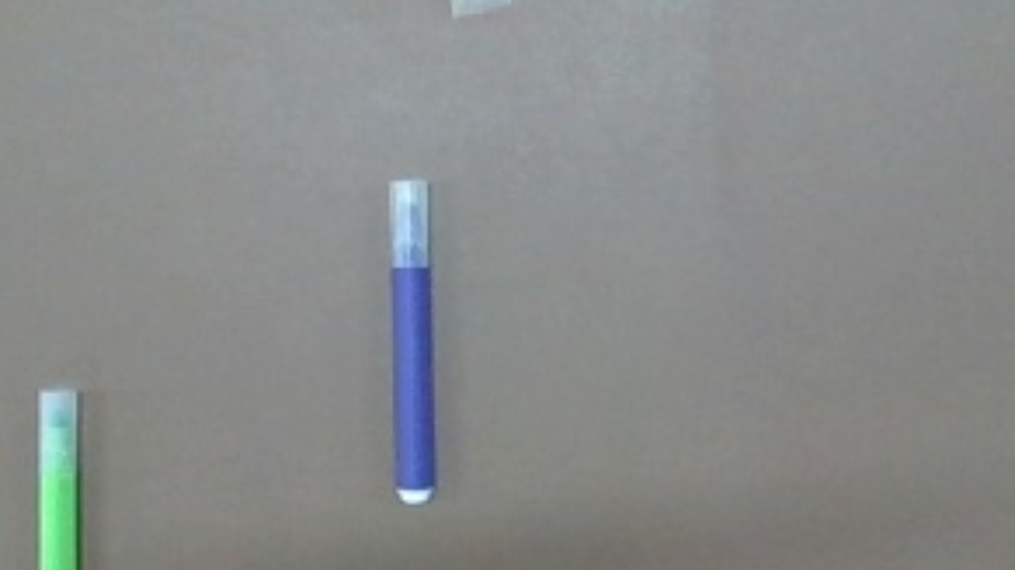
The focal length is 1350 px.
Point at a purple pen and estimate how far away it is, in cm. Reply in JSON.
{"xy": [408, 196], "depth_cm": 54.4}
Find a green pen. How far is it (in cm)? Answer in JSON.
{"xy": [60, 404], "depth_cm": 56.5}
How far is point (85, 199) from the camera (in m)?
0.553
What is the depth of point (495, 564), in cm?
57.1
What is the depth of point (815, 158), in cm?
53.8
